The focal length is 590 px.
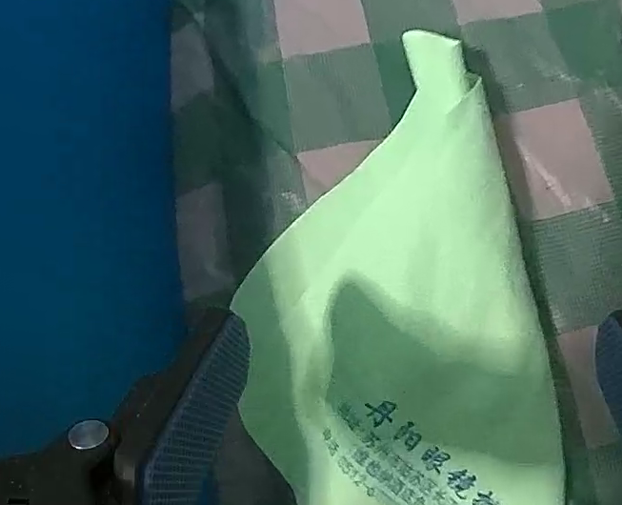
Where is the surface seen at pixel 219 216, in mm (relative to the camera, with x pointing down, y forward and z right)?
(-11, 185, -29)

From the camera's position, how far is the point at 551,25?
0.168 meters

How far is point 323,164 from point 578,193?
7.6cm

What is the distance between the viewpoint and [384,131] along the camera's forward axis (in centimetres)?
17.2

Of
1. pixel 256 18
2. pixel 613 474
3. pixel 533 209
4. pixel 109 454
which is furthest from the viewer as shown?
pixel 256 18

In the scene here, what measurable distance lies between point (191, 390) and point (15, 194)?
69 mm

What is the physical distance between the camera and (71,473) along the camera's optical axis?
75 millimetres

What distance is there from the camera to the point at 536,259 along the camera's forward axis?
0.157 m

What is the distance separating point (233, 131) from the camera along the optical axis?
187 millimetres

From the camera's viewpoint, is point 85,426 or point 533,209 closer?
point 85,426

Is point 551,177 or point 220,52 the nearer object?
point 551,177

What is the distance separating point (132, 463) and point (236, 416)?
0.096 metres

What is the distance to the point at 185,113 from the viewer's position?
0.661 feet

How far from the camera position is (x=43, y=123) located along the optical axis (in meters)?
0.140

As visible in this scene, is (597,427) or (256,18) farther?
(256,18)

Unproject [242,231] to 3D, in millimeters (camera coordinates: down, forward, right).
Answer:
(-6, 179, -21)

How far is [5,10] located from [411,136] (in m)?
0.117

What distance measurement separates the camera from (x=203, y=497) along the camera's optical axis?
0.167 meters

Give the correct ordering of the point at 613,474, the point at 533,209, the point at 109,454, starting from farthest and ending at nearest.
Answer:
the point at 533,209 → the point at 613,474 → the point at 109,454

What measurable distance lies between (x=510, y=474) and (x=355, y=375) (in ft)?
0.158

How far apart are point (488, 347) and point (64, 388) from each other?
0.338 feet

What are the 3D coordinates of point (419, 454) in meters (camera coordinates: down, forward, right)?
(0.052, 0.141, 0.026)

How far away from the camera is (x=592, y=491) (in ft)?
0.457
